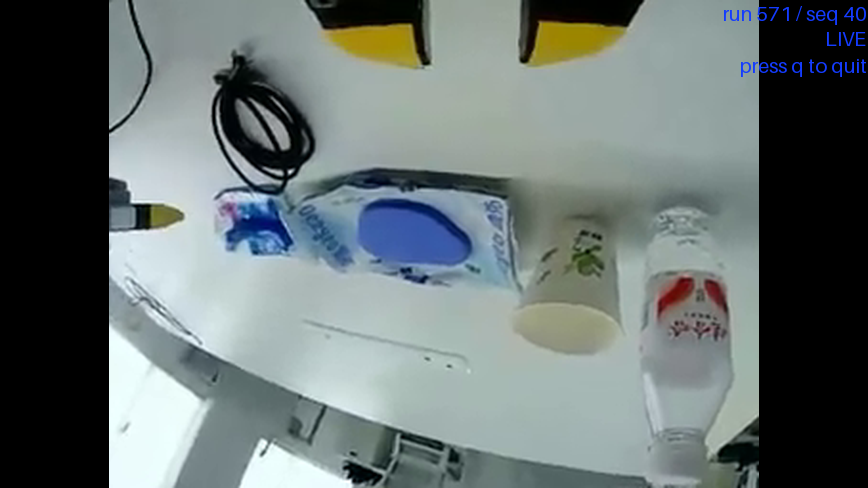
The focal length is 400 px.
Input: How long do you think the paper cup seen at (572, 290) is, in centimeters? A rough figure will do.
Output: 10 cm
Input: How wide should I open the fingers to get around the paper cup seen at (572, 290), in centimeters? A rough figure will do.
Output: 6 cm
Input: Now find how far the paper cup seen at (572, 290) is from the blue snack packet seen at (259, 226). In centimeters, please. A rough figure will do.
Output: 34 cm
